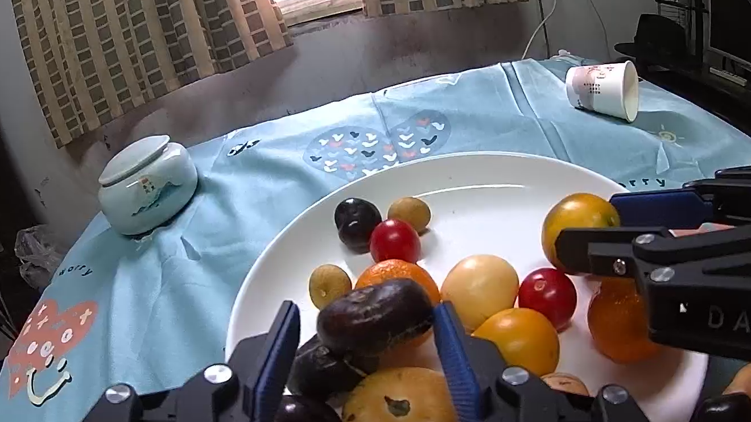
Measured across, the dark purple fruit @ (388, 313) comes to 0.023 m.
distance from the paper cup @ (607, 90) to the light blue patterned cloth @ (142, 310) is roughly 0.506 m
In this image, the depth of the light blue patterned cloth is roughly 0.238 m.
